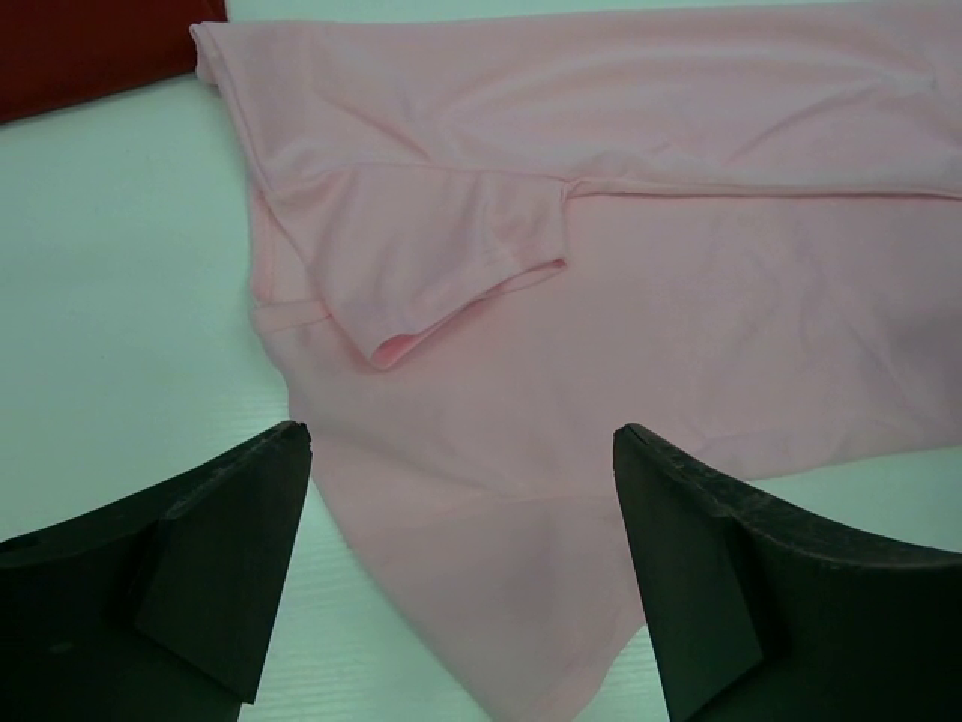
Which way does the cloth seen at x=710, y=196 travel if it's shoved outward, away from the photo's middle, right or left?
right
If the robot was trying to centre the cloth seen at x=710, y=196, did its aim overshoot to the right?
no
